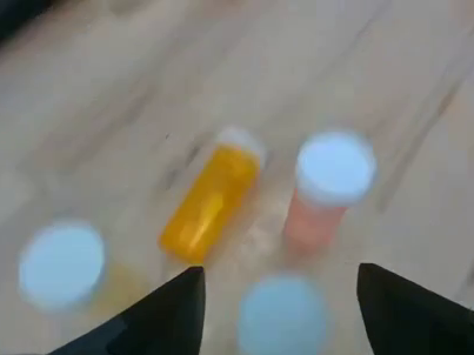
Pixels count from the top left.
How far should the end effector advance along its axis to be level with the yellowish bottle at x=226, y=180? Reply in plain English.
I'd say 7.3 centimetres.

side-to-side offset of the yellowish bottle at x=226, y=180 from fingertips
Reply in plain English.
Best guess: 1.9 centimetres left.

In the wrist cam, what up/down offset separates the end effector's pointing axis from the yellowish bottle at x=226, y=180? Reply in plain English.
Target offset 1.1 centimetres up.

